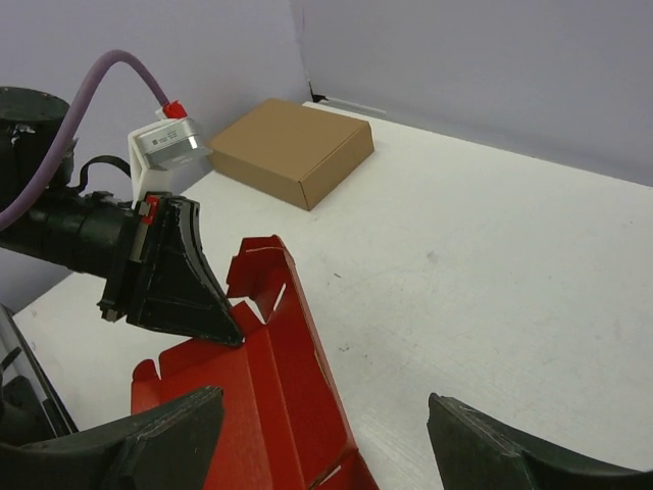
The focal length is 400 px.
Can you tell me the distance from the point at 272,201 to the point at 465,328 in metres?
0.380

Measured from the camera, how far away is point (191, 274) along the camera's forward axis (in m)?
0.302

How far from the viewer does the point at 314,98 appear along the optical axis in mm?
983

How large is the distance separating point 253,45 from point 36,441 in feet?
2.454

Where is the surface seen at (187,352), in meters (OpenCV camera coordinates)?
(-0.111, 0.089, 0.325)

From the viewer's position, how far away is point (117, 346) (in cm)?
54.1

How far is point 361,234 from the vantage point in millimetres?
585

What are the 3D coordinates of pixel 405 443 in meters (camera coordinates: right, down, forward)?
(0.077, 0.191, 0.380)

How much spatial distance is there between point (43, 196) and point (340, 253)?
0.365 meters

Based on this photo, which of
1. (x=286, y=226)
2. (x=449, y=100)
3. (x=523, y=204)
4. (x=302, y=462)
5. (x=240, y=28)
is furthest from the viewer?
(x=240, y=28)

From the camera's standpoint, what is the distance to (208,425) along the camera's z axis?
116 millimetres

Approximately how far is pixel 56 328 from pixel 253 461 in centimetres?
47.5

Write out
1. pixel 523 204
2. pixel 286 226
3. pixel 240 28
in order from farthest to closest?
pixel 240 28 > pixel 286 226 > pixel 523 204

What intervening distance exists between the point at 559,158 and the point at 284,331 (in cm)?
58.1

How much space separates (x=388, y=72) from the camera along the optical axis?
779 mm

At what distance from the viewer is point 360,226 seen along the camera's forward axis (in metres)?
0.598

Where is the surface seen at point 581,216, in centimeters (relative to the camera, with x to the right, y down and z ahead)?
(33.5, -3.5, 52.0)

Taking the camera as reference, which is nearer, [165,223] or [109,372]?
[165,223]

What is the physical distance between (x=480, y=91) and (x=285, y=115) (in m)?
0.346

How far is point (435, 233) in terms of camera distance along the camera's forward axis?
0.556 m

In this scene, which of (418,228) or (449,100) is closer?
(418,228)

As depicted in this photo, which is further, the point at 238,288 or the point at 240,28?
the point at 240,28

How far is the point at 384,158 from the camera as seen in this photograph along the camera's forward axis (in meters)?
0.700
